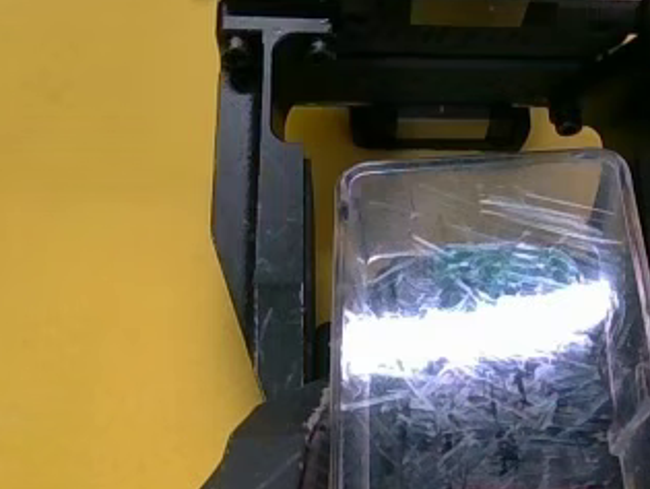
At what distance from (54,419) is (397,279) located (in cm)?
6.2

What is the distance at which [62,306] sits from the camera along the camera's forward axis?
13.7 cm

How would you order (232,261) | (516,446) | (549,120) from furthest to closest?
(549,120)
(232,261)
(516,446)

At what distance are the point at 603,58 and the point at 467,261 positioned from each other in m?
0.062

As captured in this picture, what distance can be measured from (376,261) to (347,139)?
0.073 meters

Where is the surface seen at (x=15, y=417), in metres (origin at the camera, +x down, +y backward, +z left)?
(0.026, -0.126, 0.047)

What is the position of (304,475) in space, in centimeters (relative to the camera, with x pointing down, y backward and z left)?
(2.2, -7.7, 0.2)

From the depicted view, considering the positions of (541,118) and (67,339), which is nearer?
(67,339)

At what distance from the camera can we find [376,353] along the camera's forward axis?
0.091m

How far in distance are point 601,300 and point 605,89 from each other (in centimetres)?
6.4

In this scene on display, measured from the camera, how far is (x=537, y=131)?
6.75 inches

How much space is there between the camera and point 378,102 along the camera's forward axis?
0.505ft

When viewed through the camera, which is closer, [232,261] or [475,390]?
[475,390]

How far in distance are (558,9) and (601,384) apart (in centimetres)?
6.7

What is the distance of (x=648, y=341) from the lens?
0.088m

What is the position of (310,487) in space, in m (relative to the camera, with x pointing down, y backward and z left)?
(0.024, -0.077, 0.001)

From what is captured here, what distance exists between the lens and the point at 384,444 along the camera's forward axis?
8.5 cm

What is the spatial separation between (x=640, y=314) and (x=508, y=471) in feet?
0.082

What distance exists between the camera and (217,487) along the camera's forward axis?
74mm

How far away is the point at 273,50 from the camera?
0.133 m

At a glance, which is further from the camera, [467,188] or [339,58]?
[339,58]

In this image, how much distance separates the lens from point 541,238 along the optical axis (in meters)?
0.097

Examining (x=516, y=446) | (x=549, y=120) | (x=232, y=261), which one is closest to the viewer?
(x=516, y=446)
